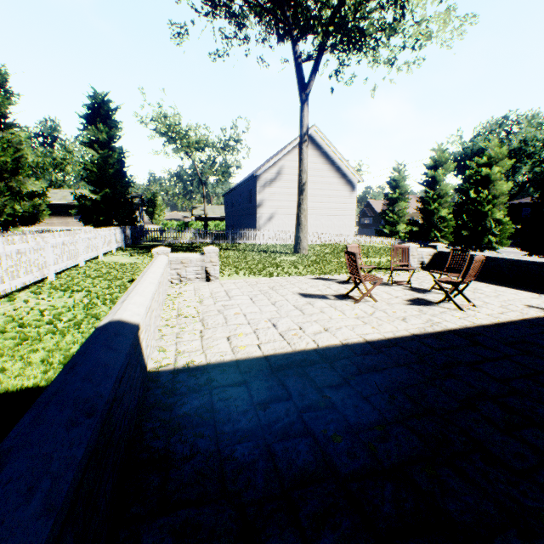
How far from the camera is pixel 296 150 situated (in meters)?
24.4

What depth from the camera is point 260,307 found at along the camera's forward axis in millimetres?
5676

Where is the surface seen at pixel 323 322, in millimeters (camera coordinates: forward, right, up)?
(4836, 914, -899)

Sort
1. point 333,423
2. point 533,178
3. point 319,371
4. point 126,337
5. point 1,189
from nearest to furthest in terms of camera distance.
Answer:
point 126,337, point 333,423, point 319,371, point 1,189, point 533,178

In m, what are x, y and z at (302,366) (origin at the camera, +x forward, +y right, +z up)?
(3.34, 0.37, -1.16)

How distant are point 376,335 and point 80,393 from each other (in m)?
3.93

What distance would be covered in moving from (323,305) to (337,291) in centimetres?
134

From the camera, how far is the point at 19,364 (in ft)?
10.9

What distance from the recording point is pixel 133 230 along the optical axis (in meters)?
21.1

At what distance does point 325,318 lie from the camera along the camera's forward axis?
16.6 ft

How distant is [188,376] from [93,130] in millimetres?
25628

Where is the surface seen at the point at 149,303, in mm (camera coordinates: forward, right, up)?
(3318, -1498, -379)

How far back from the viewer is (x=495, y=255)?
8.53 metres

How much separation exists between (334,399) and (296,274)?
706cm

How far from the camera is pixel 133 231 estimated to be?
69.3 ft

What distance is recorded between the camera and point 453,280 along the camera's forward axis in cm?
595

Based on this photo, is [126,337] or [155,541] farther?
[126,337]

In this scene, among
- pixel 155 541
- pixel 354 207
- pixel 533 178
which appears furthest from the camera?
pixel 533 178

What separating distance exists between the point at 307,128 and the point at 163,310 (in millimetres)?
13334

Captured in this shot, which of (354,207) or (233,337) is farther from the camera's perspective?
(354,207)

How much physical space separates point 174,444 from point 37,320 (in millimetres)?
4343

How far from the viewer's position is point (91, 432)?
4.10ft

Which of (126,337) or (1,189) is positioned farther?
(1,189)
